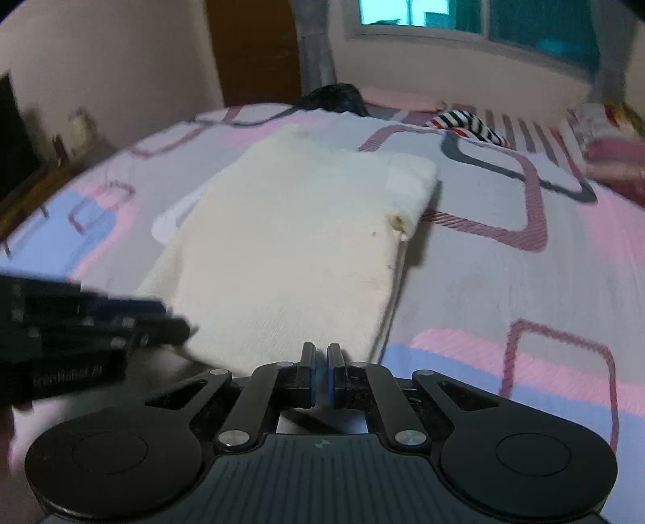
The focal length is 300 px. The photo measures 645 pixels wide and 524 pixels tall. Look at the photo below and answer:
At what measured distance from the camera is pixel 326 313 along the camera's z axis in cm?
16.6

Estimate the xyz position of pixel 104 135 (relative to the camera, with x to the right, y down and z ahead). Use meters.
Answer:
(-1.496, -0.968, 1.456)

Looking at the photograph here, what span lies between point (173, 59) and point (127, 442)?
2.618 metres

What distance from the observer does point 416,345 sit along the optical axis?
0.167 metres

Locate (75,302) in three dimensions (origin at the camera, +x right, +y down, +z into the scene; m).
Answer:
(-0.147, 0.015, 0.131)

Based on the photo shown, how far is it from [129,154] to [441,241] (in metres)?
0.550

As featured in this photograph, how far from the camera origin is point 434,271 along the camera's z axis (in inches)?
8.07

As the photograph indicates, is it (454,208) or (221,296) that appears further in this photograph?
(454,208)

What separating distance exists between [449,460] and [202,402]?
61 millimetres

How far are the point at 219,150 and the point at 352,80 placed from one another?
1699 mm

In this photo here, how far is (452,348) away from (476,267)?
7.6 centimetres

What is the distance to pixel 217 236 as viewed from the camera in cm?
21.0

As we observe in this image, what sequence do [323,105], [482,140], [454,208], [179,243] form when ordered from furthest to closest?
[323,105] → [482,140] → [454,208] → [179,243]

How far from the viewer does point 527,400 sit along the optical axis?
0.132 metres

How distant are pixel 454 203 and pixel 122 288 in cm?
31.5

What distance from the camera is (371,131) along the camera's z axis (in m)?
0.411

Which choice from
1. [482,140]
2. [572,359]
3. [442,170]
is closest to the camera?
[572,359]

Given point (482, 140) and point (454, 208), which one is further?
point (482, 140)

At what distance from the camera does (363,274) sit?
0.569 ft

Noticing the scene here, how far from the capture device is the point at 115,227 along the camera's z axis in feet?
0.933

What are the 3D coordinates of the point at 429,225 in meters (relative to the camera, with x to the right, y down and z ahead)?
(0.091, -0.044, 0.242)

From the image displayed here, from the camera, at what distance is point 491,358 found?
0.507 ft

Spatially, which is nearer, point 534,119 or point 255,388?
point 255,388
